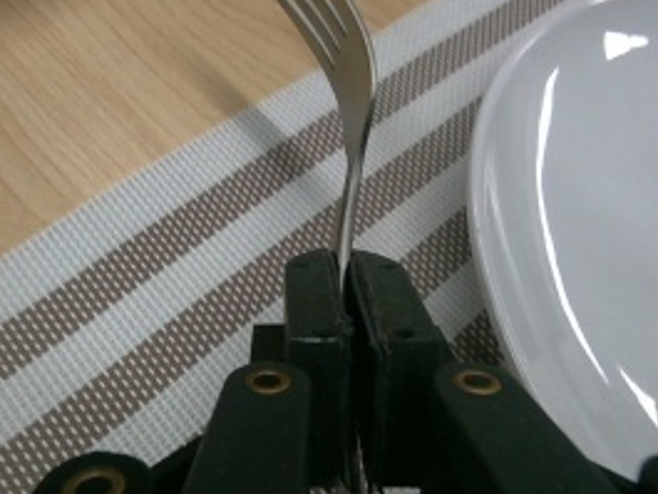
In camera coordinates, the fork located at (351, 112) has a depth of 111 millimeters.
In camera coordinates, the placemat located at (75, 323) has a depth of 114 millimeters.
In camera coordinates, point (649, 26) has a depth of 177 millimeters.
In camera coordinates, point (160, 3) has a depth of 164 millimeters.
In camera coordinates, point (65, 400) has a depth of 107 millimeters.
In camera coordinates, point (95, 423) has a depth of 106 millimeters.
